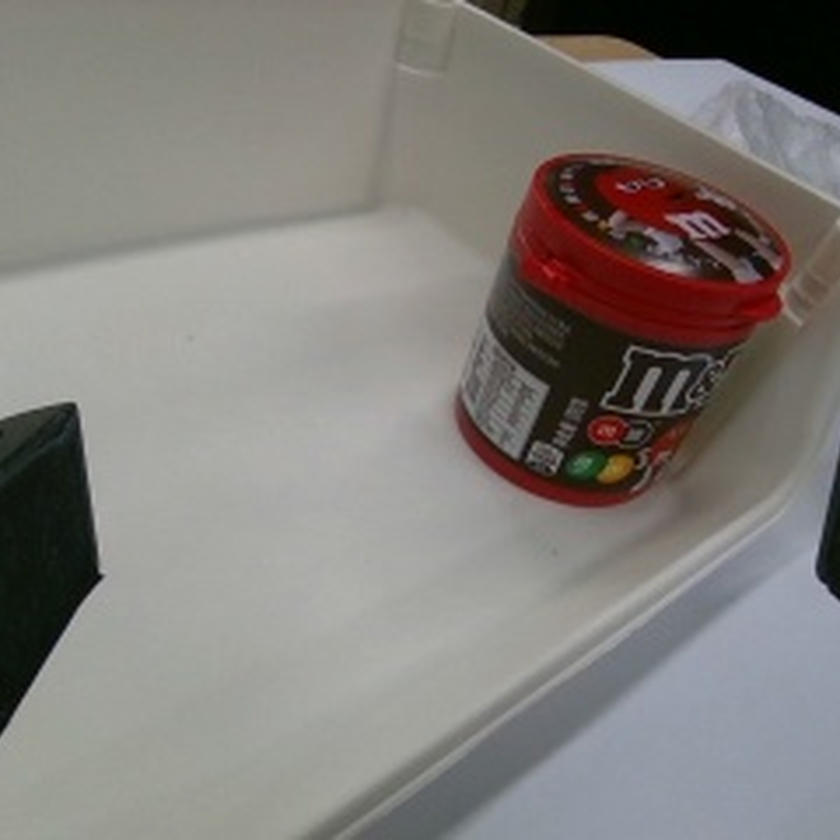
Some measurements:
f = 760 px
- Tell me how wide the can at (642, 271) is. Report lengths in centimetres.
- Approx. 6.0 cm.
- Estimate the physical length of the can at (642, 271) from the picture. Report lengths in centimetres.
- Approx. 9.1 cm.
